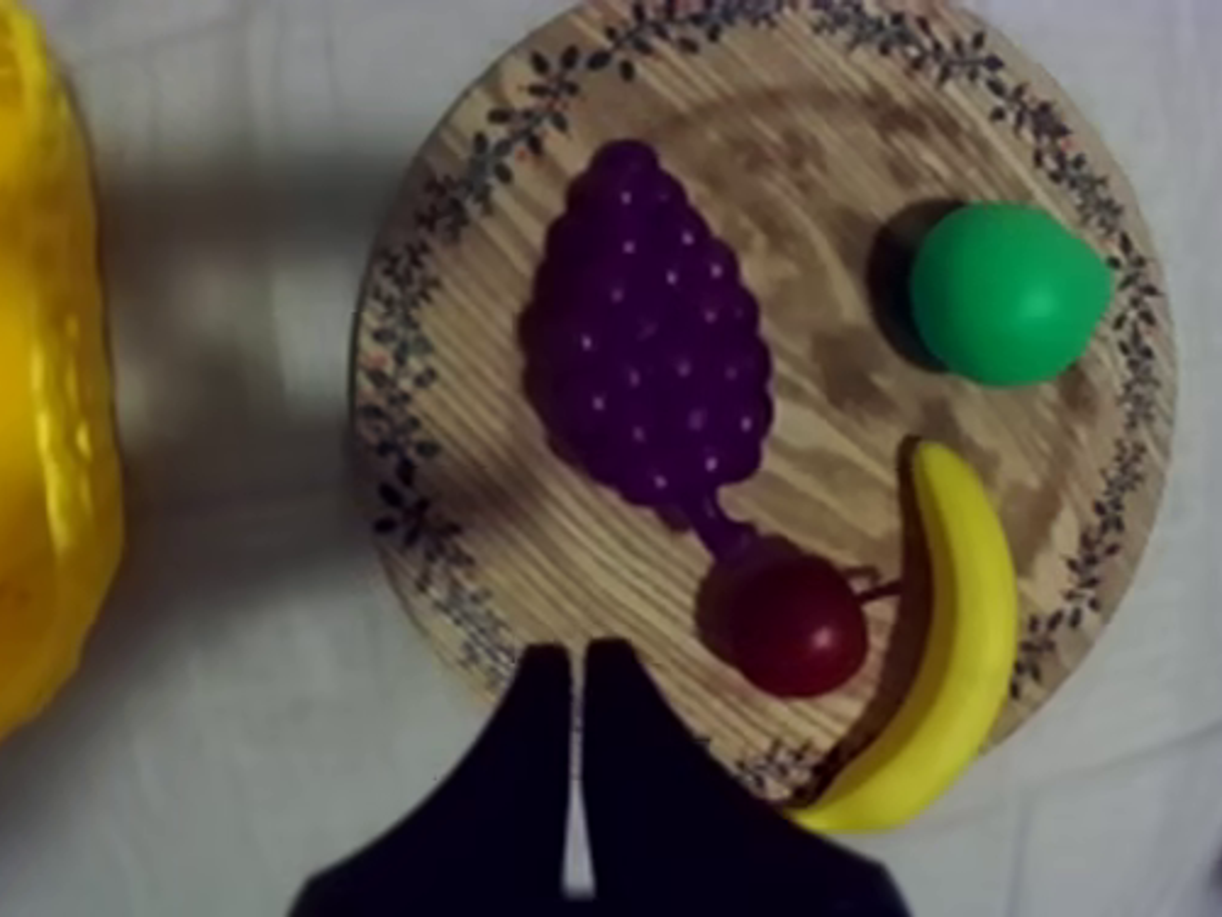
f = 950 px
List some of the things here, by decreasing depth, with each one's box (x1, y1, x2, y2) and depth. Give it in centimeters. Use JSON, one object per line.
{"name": "round wooden board", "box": [354, 0, 1176, 800], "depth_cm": 32.2}
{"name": "yellow toy banana", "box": [793, 441, 1017, 834], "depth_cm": 31.1}
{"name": "red toy cherry", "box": [724, 556, 868, 698], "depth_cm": 30.1}
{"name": "purple toy grapes", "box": [522, 141, 773, 556], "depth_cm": 28.0}
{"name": "green toy lime", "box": [910, 202, 1112, 385], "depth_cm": 27.6}

